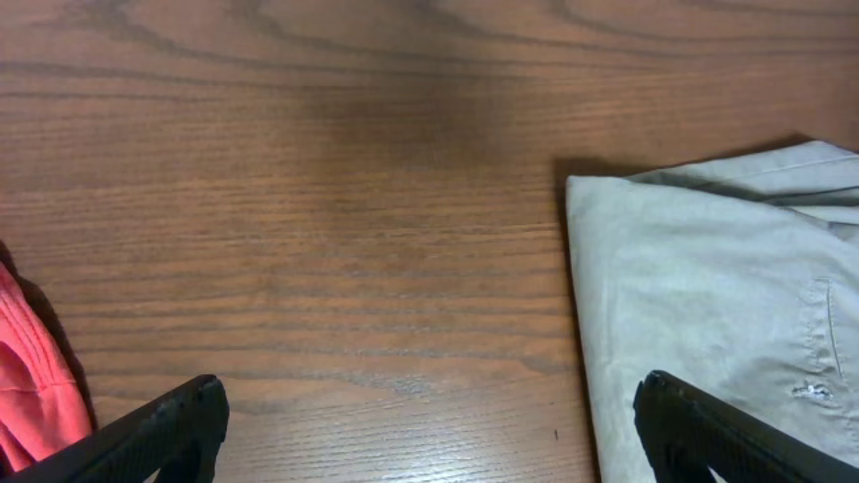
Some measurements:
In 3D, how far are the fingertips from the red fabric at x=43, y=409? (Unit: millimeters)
roughly 250 mm
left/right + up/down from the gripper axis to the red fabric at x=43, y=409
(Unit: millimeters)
left 205 mm and down 108 mm
